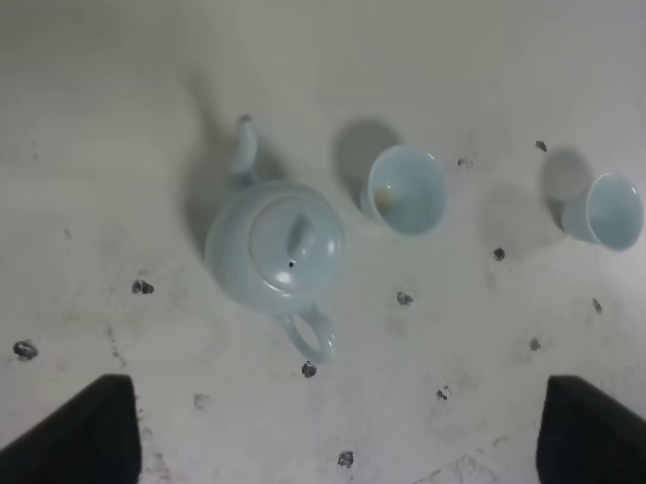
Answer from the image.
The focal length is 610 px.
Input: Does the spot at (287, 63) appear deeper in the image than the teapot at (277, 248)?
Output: Yes.
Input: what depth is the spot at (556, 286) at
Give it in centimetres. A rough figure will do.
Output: 47 cm.
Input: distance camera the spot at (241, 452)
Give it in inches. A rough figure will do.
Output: 14 in.
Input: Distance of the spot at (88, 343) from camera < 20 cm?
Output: No.
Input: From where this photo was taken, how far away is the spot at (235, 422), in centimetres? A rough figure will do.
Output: 35 cm.
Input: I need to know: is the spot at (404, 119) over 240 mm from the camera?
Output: Yes.
